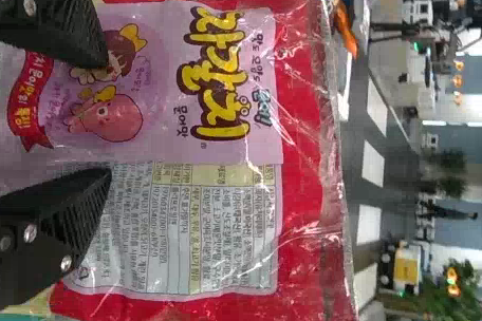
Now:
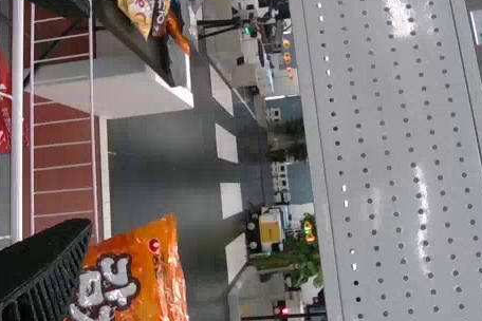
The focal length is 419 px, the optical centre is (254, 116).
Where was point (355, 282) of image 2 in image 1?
out of view
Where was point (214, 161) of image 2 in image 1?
[357, 179]
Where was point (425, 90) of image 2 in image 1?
out of view
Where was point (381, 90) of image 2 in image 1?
out of view
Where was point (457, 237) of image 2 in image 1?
out of view
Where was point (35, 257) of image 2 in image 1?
on the gripper
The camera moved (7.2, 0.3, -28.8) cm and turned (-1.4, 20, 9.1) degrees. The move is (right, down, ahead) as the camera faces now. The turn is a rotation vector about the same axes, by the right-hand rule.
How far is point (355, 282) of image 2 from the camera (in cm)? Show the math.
Match in image 1: out of view, so can't triangulate
Depth ≈ 42.4 cm
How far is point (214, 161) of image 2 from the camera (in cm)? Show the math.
Match in image 1: (357, 179)
Lens distortion: small
Corrected for the turn = (357, 179) rotated by (1.4, -20, -9.1) degrees = (217, 162)
Parallax in x = 217 - 214 = 3 px, too small to triangulate
Depth ≈ 552.0 cm
